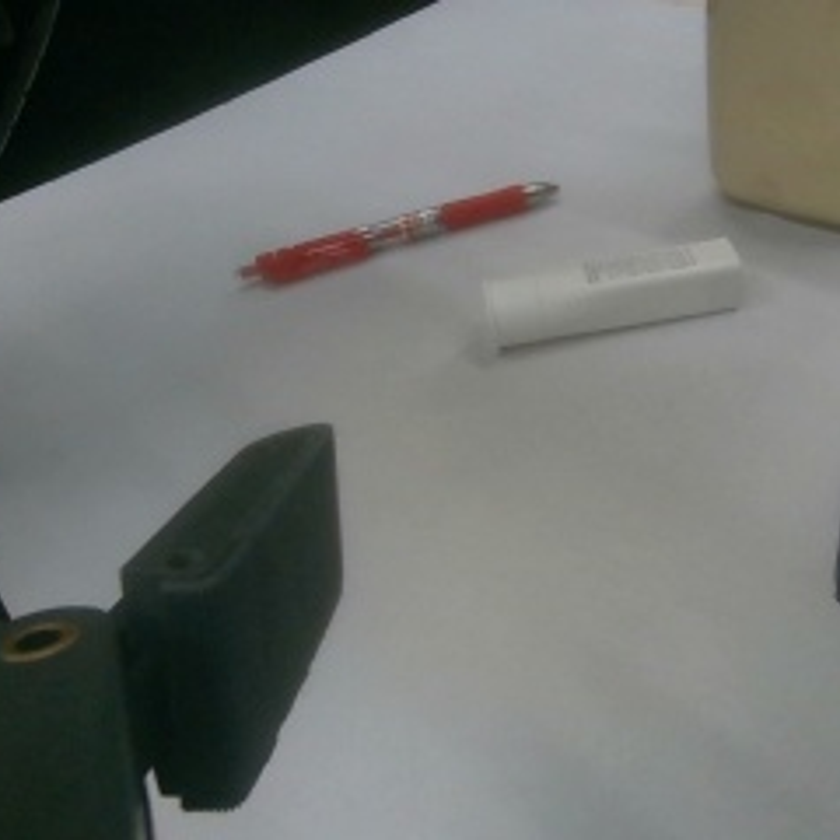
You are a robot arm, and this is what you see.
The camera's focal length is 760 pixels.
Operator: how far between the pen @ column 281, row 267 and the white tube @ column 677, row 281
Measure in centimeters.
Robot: They're about 17.6 centimeters apart.
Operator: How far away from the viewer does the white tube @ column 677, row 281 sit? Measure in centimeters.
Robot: About 25.9 centimeters from the camera.
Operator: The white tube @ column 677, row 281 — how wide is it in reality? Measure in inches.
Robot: It's about 0.9 inches across.
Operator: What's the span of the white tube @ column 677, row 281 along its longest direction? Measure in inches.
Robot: My estimate is 3.4 inches.
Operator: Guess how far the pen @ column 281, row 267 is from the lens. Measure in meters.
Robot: Roughly 0.334 meters.
